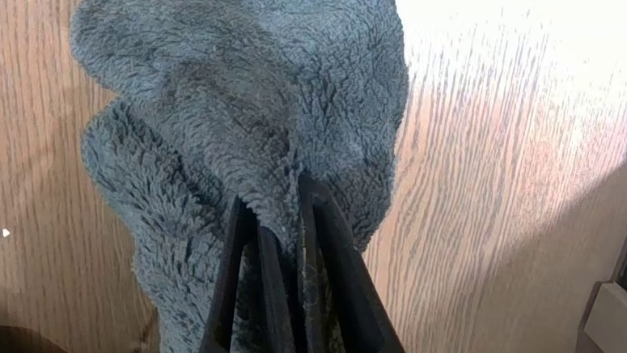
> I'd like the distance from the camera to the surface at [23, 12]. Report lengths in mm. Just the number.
400
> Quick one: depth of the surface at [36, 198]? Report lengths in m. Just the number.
0.452
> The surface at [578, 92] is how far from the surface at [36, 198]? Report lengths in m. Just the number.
0.492
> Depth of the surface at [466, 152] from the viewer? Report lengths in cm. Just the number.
49.2
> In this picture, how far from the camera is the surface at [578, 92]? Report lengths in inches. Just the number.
19.2
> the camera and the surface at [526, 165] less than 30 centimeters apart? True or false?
False.
